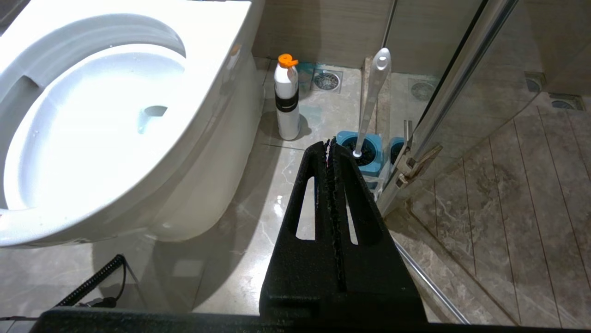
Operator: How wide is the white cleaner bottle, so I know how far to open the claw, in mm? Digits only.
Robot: 56
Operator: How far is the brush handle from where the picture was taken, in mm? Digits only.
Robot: 405
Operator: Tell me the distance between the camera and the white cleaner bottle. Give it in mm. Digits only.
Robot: 666
